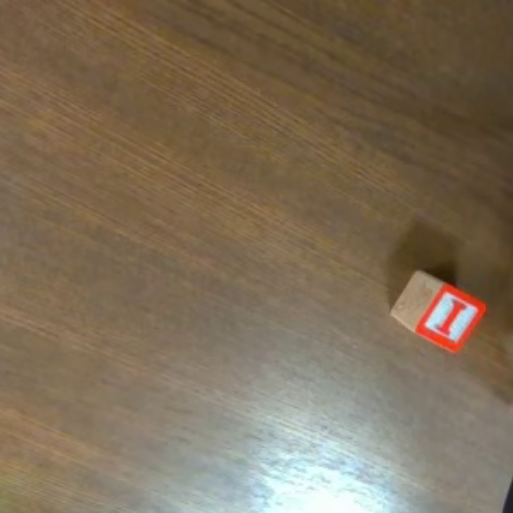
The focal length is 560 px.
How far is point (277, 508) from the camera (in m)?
0.359
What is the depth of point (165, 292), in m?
0.306
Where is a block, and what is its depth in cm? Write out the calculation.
Location: (438, 309)
Opposite edges: (403, 292), (471, 330)
Span in pixels = √((471 − 403)² + (330 − 292)²) = 78 px
Actual span ≈ 4.0 cm
Depth = focal length × actual span / span in pixels = 560 × 4.0 / 78 = 28.7 cm
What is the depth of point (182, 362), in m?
0.320
